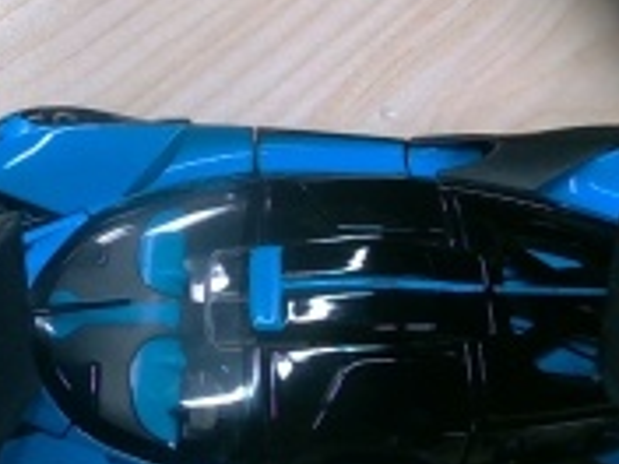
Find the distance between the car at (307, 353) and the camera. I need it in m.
0.096 m or so.
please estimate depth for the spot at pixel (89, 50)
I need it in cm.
Somewhere near 15.2 cm.
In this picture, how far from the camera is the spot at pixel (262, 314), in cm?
9.5 cm or so.
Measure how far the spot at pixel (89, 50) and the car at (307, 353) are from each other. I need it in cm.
It comes to 8.9 cm.
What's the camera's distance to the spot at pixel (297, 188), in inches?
4.3 in or so.
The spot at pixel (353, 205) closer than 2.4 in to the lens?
No
